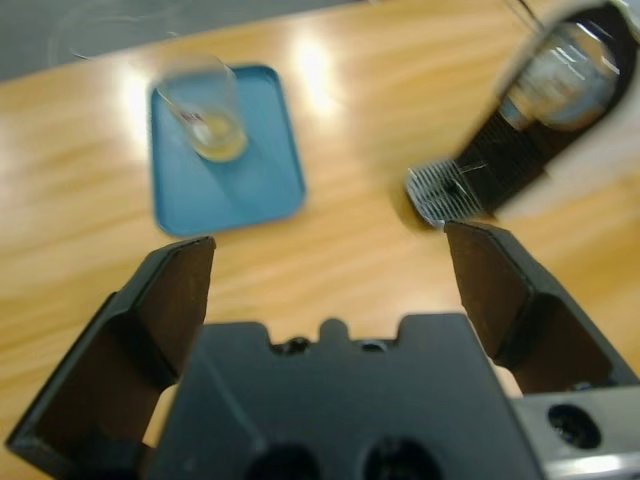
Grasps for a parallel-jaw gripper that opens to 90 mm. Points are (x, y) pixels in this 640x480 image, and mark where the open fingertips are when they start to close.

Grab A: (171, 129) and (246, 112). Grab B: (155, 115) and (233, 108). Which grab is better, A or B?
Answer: A

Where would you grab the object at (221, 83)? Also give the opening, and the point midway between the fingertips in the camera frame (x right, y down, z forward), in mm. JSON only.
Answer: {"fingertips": [[164, 110], [244, 99]], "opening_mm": 90, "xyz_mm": [-140, -177, 341]}

